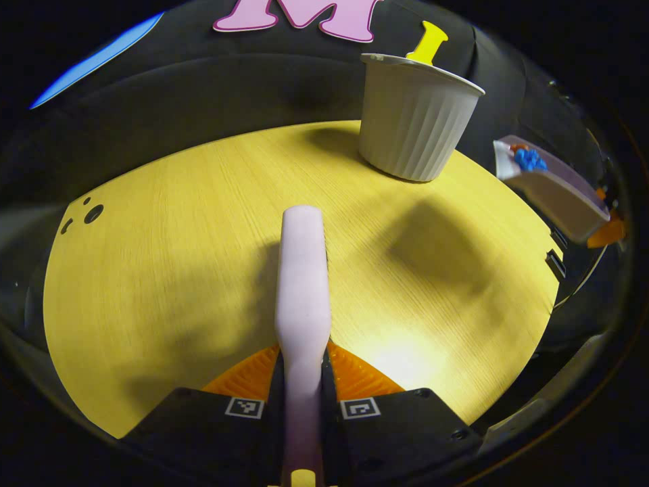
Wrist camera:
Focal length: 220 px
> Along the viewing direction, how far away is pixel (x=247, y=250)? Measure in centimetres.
22.2
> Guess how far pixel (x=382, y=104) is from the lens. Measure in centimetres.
25.3
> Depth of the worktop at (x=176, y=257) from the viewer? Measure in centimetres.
20.4
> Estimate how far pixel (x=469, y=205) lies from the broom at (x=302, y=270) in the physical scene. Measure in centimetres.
35.4
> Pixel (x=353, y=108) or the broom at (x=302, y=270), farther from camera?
pixel (x=353, y=108)
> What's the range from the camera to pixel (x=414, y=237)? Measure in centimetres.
26.1
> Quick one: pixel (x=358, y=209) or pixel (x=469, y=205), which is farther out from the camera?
pixel (x=469, y=205)
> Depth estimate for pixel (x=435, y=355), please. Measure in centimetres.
17.2
